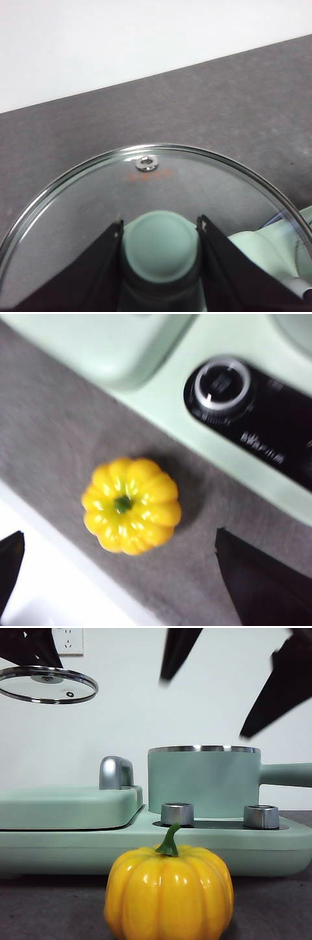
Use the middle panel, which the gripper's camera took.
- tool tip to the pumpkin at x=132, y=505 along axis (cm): 9.5
